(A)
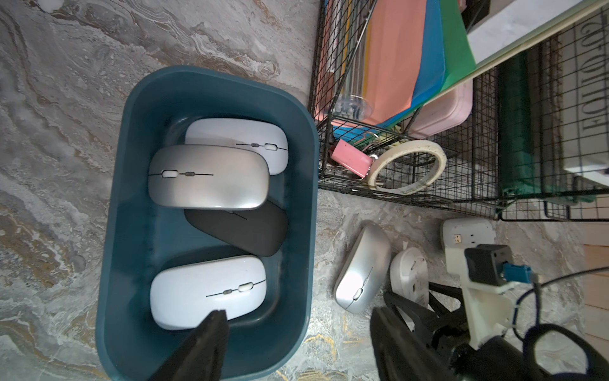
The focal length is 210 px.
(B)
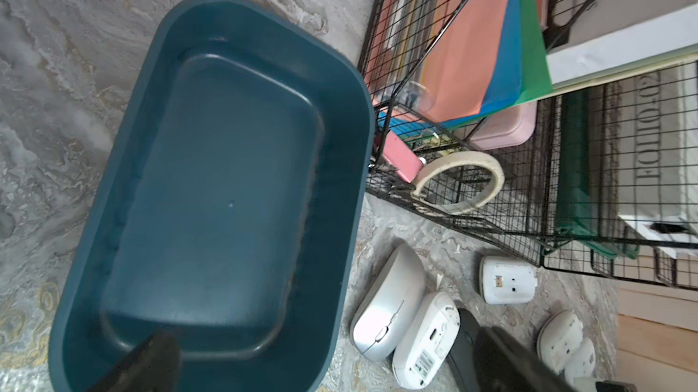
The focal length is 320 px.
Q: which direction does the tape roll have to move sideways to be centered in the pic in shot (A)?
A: Left.
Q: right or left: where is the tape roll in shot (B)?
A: Right.
